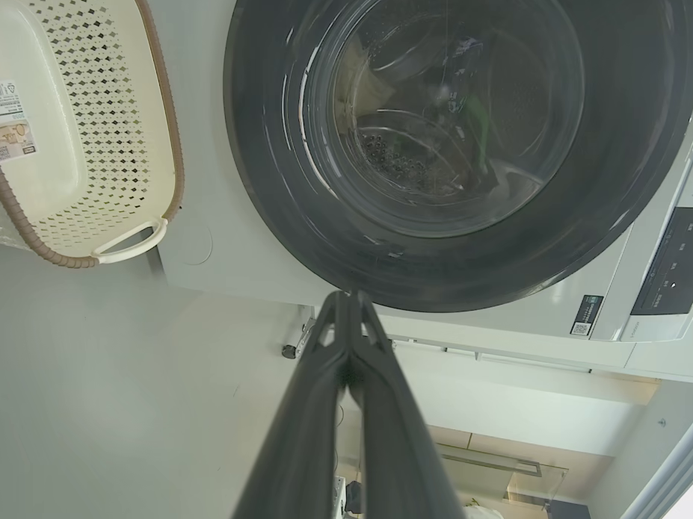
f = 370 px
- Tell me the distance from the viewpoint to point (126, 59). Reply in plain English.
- The distance from the camera to point (126, 59) is 0.392 metres.
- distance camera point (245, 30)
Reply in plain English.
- The depth of point (245, 30) is 0.375 metres.
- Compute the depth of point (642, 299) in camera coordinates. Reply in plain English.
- Point (642, 299) sits 0.430 metres from the camera.
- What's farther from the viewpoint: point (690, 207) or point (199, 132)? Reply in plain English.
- Of point (690, 207) and point (199, 132), the camera is farther from point (199, 132).
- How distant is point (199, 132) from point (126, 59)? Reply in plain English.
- Measured in 3D, the distance from point (126, 59) to point (199, 132) is 0.111 metres.
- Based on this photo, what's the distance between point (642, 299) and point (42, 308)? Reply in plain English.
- The vector from point (642, 299) to point (42, 308) has a length of 0.752 metres.
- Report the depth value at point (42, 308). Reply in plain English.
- The depth of point (42, 308) is 0.471 metres.
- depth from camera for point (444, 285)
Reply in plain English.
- In camera coordinates, point (444, 285) has a depth of 0.461 metres.
